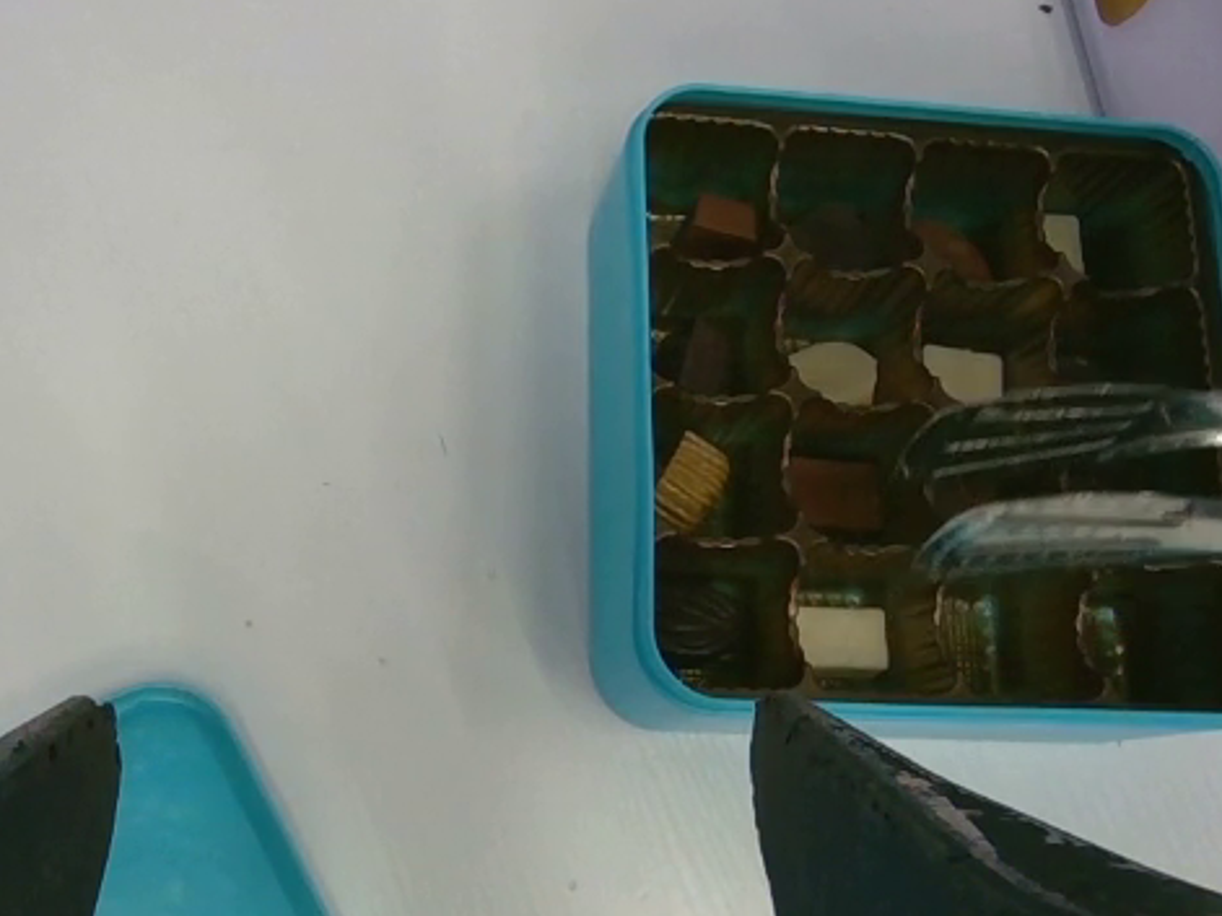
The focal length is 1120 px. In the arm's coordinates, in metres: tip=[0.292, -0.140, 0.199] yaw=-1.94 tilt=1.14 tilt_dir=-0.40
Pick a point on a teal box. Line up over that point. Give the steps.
Teal box: at (1111, 652)
Going straight down, the gripper lands at: (399, 799)
Gap right in the image ≈ 0.210 m
Gap up in the image ≈ 0.040 m
Image right, in the arm's axes = (cos(yaw), sin(yaw)) = (cos(-1.94), sin(-1.94)) = (-0.361, -0.933)
Image up, in the arm's axes = (-sin(yaw), cos(yaw)) = (0.933, -0.361)
Move = gap right × image right + gap up × image up = 0.210 × (-0.361, -0.933) + 0.040 × (0.933, -0.361) = (-0.038, -0.210) m
Goal = tip + move = (0.292, -0.140) + (-0.038, -0.210) = (0.254, -0.350) m
Length of the move = √((-0.038)² + (-0.210)²) = 0.213 m
Lined up already (within 0.02 m)? 0.213 ≥ 0.02, so no
